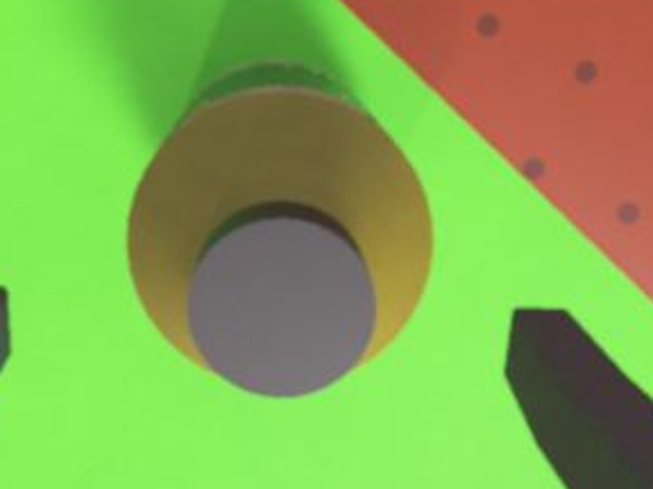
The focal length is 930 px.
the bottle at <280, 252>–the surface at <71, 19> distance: 144 millimetres
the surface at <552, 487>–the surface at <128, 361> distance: 138 millimetres
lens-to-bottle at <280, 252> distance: 145 millimetres
